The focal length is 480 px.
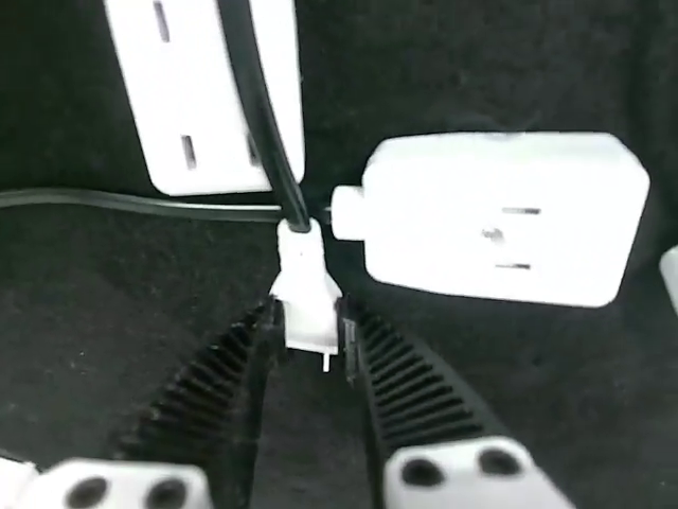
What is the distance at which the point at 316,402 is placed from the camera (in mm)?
146

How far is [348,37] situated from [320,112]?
0.01 metres

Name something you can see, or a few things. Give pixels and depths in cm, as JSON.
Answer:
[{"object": "white two-prong plug", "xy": [305, 298], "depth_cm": 11.6}, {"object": "slotted block", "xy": [192, 95], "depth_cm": 8.8}, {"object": "socket-faced block", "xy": [498, 217], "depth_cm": 8.8}]

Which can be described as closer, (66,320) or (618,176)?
(618,176)

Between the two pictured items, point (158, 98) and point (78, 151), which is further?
point (78, 151)

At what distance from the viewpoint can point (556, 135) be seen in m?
0.09

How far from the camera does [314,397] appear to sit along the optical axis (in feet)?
0.48

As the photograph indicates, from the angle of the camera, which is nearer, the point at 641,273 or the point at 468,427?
the point at 468,427

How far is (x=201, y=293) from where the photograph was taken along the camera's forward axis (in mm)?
128

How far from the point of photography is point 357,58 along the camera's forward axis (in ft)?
0.30

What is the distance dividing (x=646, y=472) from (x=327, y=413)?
98 mm

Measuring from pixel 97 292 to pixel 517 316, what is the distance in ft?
0.37

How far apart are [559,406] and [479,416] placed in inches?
2.29

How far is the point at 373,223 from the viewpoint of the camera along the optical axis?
0.09 metres

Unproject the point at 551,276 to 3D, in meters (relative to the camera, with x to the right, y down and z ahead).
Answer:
(0.039, 0.004, 0.092)

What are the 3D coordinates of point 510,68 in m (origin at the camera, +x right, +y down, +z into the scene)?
(0.030, -0.035, 0.090)

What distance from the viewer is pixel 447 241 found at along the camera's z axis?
0.09 m

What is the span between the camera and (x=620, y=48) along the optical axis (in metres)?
0.09
